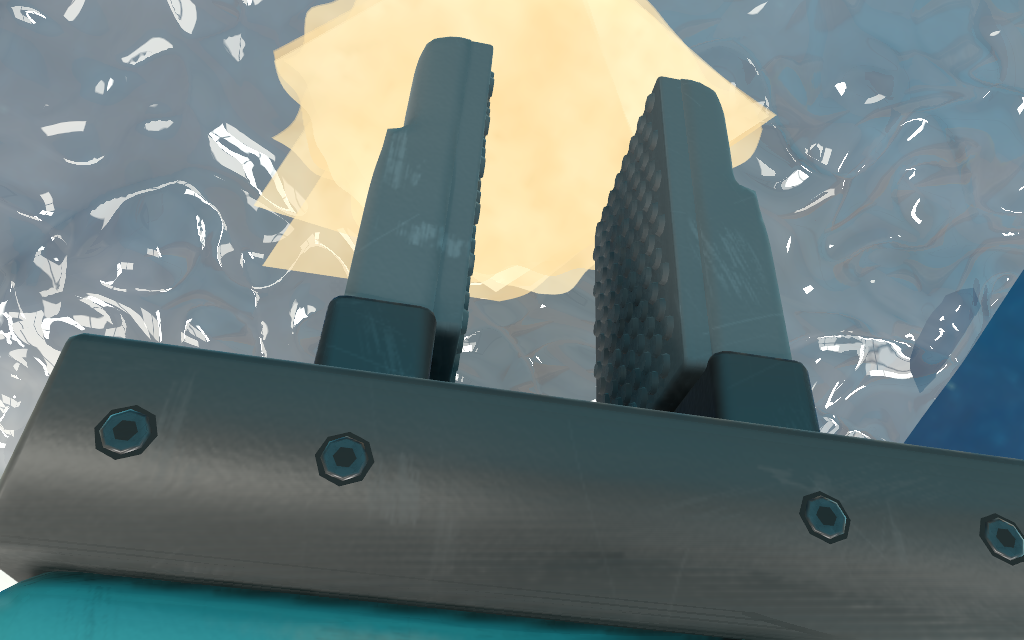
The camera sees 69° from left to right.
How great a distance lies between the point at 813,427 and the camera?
3.14 inches

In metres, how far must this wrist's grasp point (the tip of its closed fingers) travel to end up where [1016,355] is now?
0.116

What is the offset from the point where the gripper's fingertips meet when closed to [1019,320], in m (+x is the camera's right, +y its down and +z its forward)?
(0.104, 0.029, 0.036)

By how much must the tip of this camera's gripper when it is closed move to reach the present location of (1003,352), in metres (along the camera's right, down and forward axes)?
(0.101, 0.036, 0.036)

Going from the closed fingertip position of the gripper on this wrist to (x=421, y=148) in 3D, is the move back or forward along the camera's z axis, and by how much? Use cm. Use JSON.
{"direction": "back", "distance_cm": 3.3}

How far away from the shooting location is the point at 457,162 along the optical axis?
0.096 meters

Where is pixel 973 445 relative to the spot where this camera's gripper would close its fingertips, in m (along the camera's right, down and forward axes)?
(0.096, 0.057, 0.038)

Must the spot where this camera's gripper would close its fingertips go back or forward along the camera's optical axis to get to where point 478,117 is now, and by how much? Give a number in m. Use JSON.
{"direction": "back", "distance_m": 0.027}

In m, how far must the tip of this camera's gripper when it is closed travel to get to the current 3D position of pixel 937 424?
0.107

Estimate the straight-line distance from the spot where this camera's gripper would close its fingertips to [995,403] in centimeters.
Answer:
11.7

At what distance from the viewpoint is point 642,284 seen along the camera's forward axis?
0.103 m

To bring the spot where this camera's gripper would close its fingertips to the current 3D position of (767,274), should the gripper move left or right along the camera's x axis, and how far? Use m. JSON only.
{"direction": "right", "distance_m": 0.025}

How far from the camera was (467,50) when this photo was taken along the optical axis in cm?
10.8

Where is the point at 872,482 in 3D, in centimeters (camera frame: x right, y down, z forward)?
(3.4, 1.5, 7.1)

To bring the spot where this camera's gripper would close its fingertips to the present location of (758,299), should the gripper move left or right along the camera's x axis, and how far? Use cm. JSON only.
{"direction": "right", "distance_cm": 2.3}

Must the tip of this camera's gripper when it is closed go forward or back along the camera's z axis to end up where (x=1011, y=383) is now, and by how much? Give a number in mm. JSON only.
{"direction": "forward", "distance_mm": 37}

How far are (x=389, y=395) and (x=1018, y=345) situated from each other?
156mm

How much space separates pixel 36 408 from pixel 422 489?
0.106ft

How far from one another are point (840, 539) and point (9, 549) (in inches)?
2.65

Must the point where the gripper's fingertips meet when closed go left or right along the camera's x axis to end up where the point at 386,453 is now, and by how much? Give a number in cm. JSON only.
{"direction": "left", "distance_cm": 1.7}
